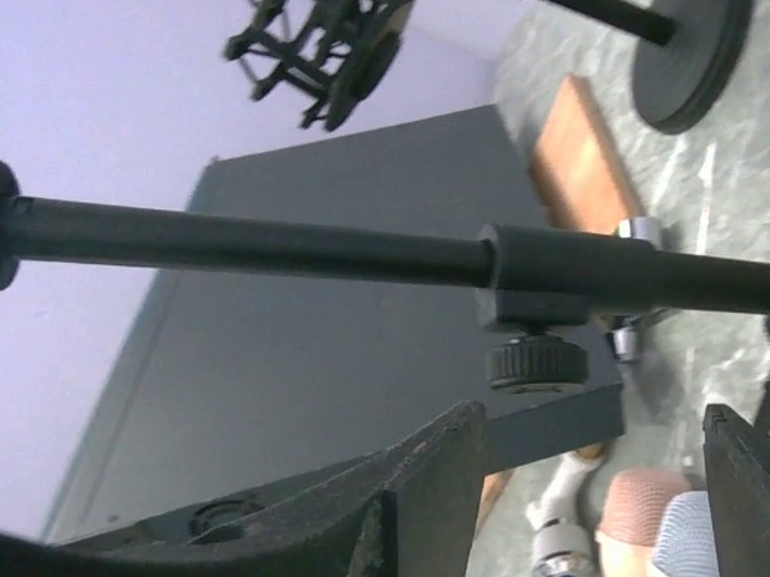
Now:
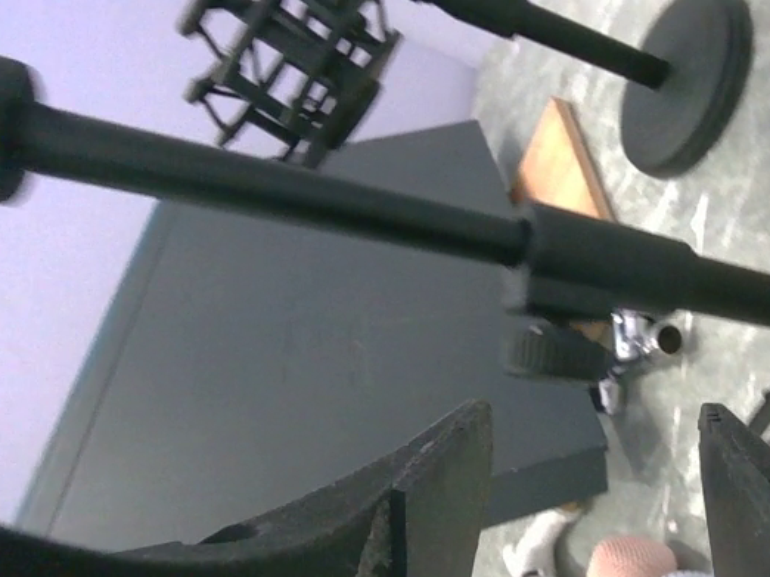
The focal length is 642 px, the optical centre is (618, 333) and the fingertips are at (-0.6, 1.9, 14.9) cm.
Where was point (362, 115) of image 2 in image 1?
[386, 68]
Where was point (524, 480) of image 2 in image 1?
[544, 418]
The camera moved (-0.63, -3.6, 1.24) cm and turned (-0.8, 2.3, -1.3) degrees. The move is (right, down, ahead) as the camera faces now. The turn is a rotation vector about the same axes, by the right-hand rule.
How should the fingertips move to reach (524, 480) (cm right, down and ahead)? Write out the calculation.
In image 1: (544, 418)
Lens distortion: small
Corrected for the turn = (544, 418) rotated by (0.8, -2.3, 1.3) degrees = (516, 407)
Shift in y = 407 − 480 = -73 px
Pixels from centre = 407 − 333 = 74 px
Depth = (focal length × move down − pixels from centre × move ahead) ÷ shift = (642 × (-3.6) − 74 × 1.24) ÷ (-73) = (-2311.2 − 91.76) ÷ (-73) = -2402.96 ÷ (-73) = 32.9 cm
Right of the camera = (x − centre x) × depth ÷ focal length = (524 − 618) × 32.9 ÷ 642 = -4.8 cm
Down from the camera = (y − centre y) × depth ÷ focal length = (480 − 333) × 32.9 ÷ 642 = 7.5 cm
From the fingertips = (right, down, depth) − fingertips = (-4.8, 7.5, 32.9) − (-0.6, 1.9, 14.9) = (-4.2, 5.6, 18.0) cm
Between the fingers? no
